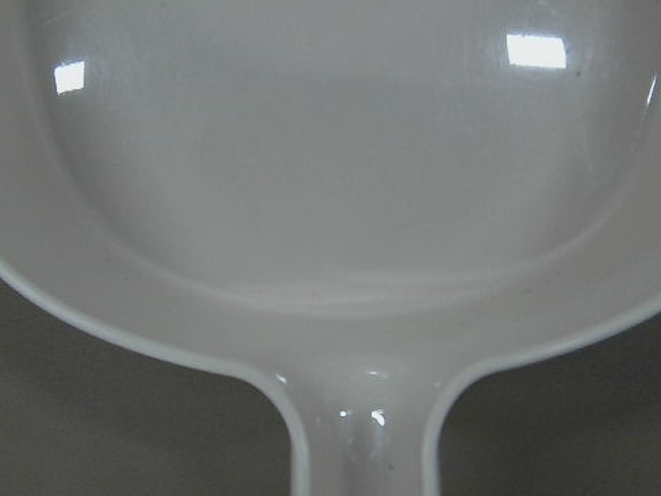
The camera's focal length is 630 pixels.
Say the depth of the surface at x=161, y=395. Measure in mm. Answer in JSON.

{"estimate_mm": 198}

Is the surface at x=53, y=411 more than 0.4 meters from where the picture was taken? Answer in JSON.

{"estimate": false}

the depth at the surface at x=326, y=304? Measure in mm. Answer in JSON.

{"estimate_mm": 189}

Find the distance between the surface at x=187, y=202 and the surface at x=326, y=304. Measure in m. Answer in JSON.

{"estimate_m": 0.053}

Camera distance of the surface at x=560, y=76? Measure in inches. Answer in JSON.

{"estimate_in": 7.9}

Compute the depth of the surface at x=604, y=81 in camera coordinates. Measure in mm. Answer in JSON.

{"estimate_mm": 201}

